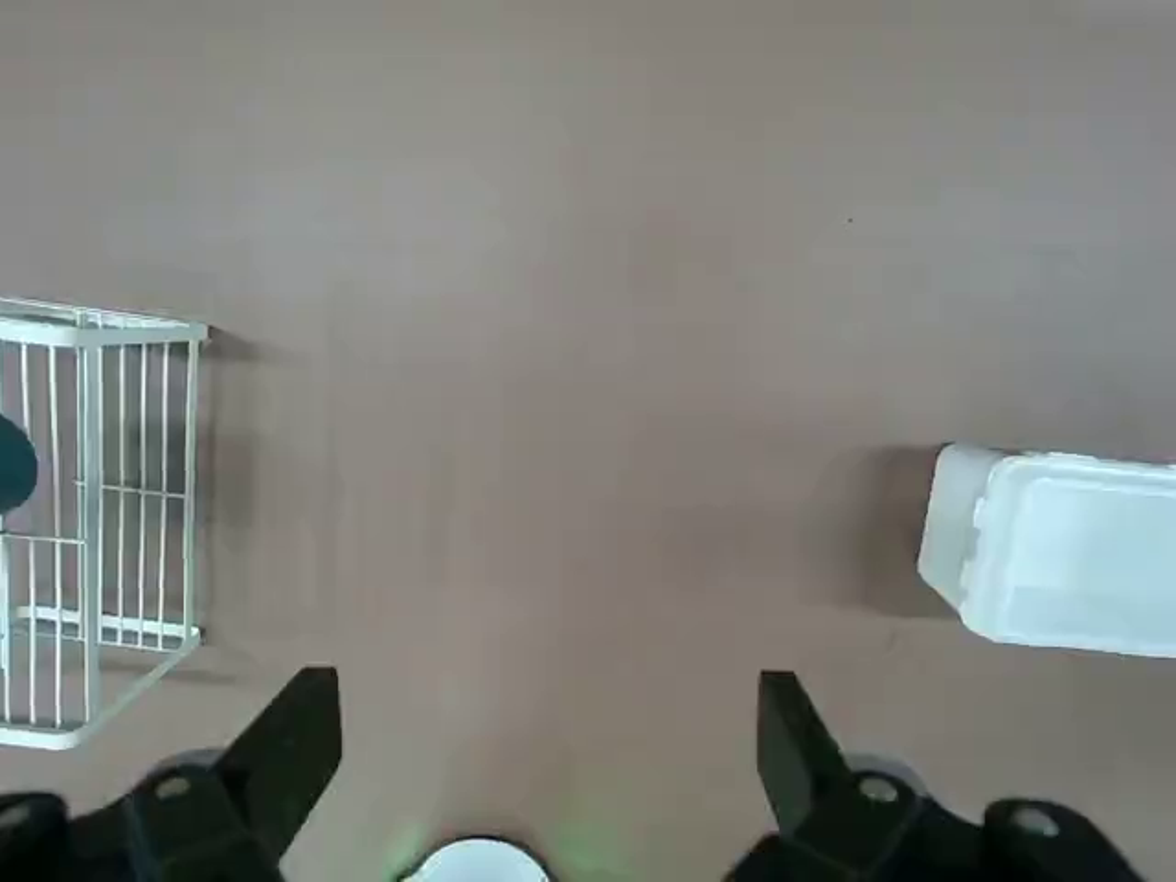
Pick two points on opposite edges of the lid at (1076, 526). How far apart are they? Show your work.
Real size: about 14.6 cm
Edges: (1066, 646), (1083, 457)
Size in the image = sqrt((1083 - 1066)^2 + (646 - 457)^2) = 190 px
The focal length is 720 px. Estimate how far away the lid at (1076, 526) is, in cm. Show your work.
Depth = focal length * real size / size in the image = 720 * 14.6 / 190 = 55.3 cm
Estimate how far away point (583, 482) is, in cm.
66.6
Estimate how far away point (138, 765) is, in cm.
73.0
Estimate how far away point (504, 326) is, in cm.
64.0
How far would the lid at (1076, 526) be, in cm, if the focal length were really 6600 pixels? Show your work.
Depth = focal length * real size / size in the image = 6600 * 14.6 / 190 = 507.2 cm
